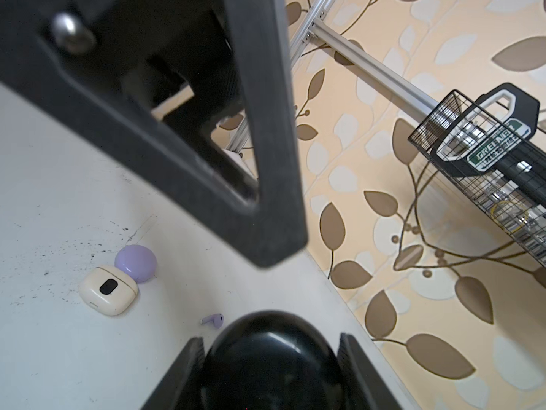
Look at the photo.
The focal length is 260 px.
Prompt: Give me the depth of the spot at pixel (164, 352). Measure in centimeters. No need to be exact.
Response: 29 centimeters

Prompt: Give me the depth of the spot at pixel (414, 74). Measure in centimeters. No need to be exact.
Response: 59 centimeters

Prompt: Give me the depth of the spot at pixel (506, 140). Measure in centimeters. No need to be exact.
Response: 36 centimeters

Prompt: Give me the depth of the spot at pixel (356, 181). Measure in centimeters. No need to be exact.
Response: 65 centimeters

